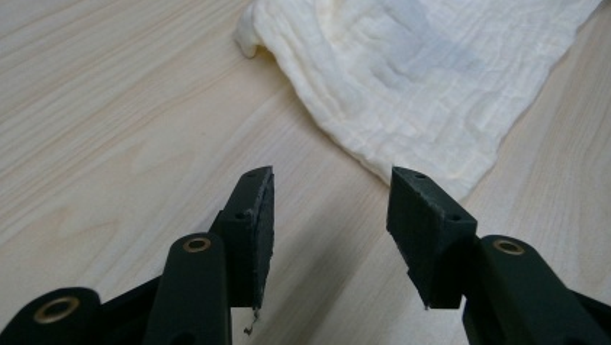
Along the camera's viewing axis, the cloth at <420, 79> is 6.8 in out.
From the look of it, the point at <482, 276> is 2.6 in from the camera.
In this photo, of the point at <433, 71> and the point at <328, 157>, the one closer to the camera is the point at <328, 157>.
A string stretched from the point at <482, 276> to the cloth at <420, 79> would measure 5.2 in.
The point at <321, 122> appears at a camera distance of 6.1 in.
distance from the point at <321, 122> to the point at <433, 71> is roughly 2.9 in
In this image, the depth of the point at <499, 161> is roughly 6.0 in.
